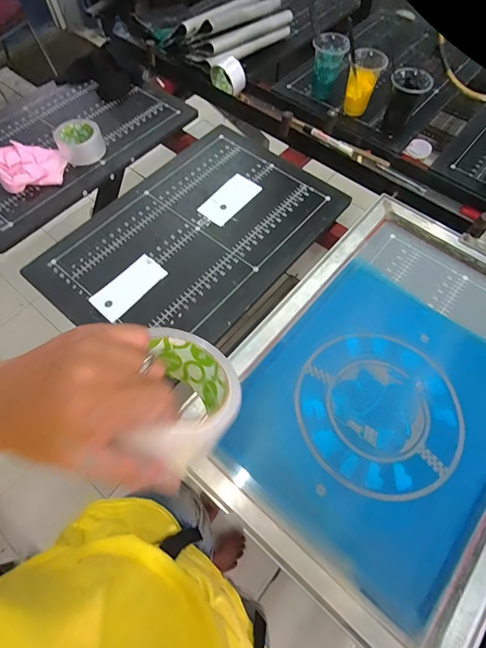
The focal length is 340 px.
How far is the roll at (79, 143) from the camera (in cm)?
80.8
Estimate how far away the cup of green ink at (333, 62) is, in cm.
87.8
